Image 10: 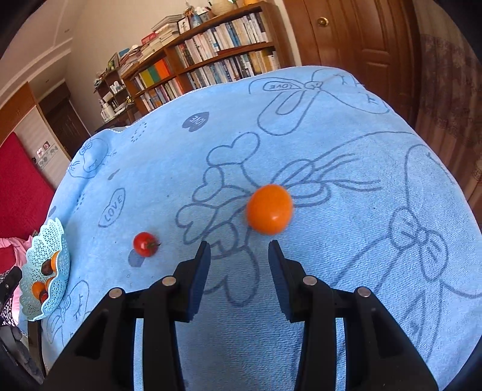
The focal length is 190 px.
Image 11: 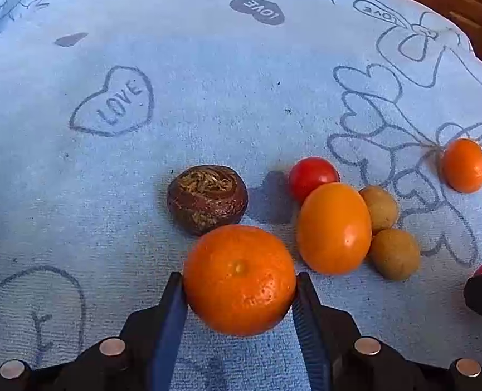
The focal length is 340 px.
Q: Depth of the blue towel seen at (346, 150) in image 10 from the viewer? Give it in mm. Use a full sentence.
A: The camera is separated from the blue towel seen at (346, 150) in image 10 by 182 mm.
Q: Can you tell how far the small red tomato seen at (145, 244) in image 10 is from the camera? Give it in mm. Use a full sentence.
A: The depth at the small red tomato seen at (145, 244) in image 10 is 165 mm.
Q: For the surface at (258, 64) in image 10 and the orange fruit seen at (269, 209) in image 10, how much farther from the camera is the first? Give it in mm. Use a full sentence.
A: Along the depth axis, the surface at (258, 64) in image 10 lies beyond the orange fruit seen at (269, 209) in image 10 by 776 mm.
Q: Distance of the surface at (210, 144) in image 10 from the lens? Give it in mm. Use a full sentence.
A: Measured from the camera, the surface at (210, 144) in image 10 is 269 mm away.
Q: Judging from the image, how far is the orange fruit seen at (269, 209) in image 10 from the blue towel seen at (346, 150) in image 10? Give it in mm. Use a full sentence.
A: Going straight from the orange fruit seen at (269, 209) in image 10 to the blue towel seen at (346, 150) in image 10 covers 126 mm.
